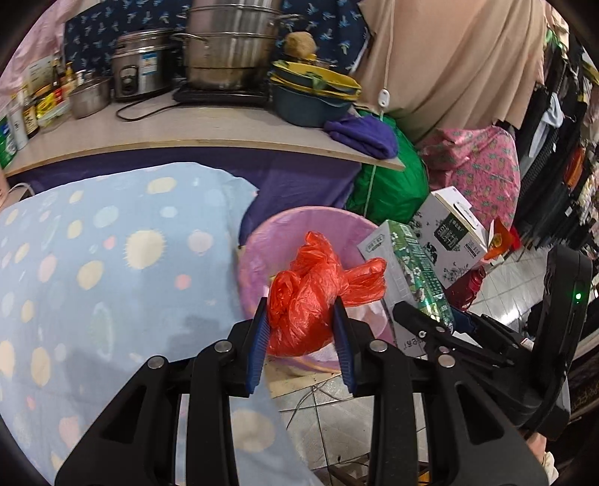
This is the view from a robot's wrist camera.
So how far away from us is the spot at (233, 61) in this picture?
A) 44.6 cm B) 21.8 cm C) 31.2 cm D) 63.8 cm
A

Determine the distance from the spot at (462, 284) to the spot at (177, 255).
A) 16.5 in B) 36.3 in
B

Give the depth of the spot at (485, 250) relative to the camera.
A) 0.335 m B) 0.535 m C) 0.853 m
B

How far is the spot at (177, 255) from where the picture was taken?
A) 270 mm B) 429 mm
A

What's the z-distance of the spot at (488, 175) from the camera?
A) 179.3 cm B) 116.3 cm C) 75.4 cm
C

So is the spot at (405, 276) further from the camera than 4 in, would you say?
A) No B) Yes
B

